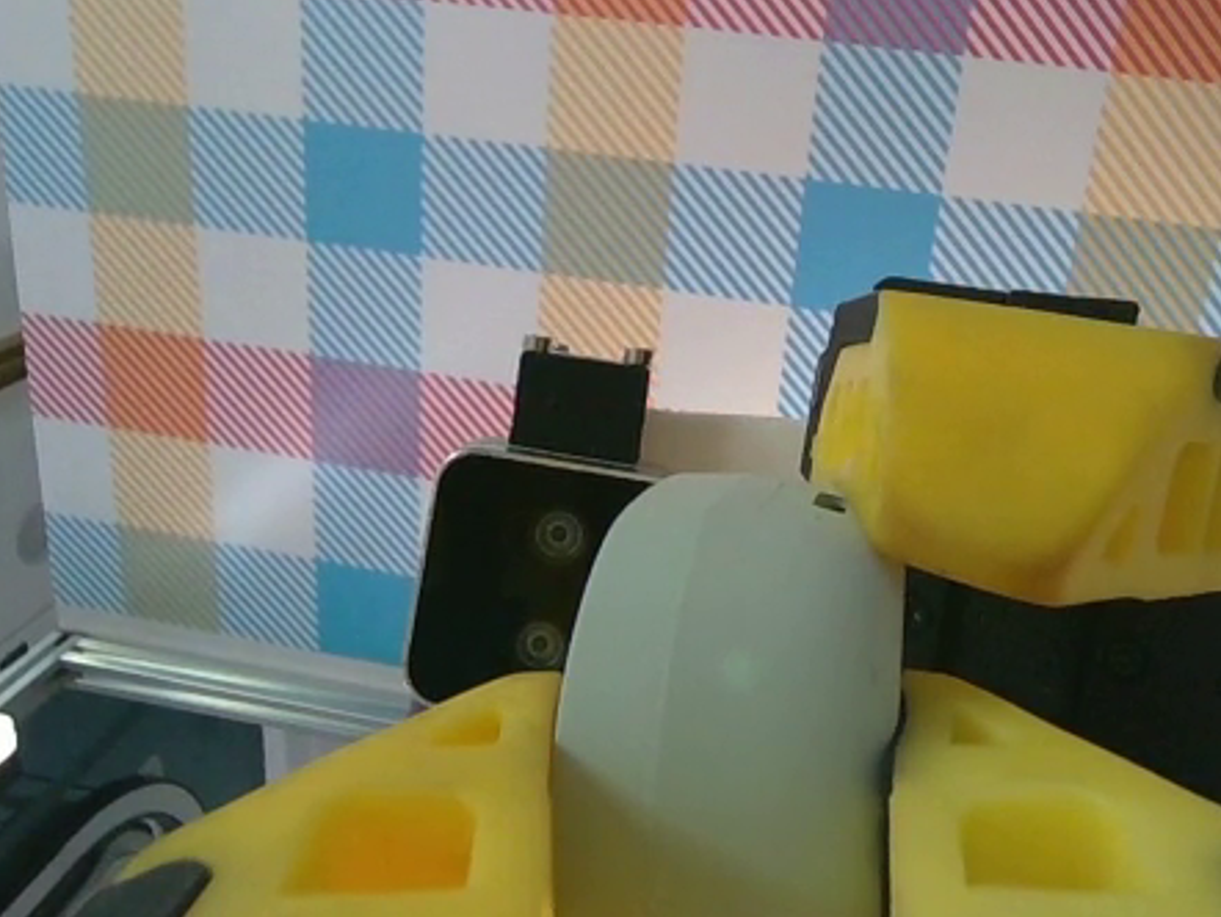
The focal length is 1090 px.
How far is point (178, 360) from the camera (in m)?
0.828
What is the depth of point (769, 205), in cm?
71.3
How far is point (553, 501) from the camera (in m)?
0.172
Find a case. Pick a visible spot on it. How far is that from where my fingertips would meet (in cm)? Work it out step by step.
Where the fingertips would meet: pixel (717, 739), depth: about 9.3 cm
Case: pixel (727, 741), depth: about 7.9 cm
Forward = object depth - fingertip depth = 7.9 - 9.3 = -1.4 cm
Right of the fingertips: about 0.1 cm
Down from the fingertips: about -0.5 cm
Distance = sqrt(forward^2 + right^2 + down^2) = sqrt((-1.4)^2 + 0.1^2 + (-0.5)^2) = 1.5 cm
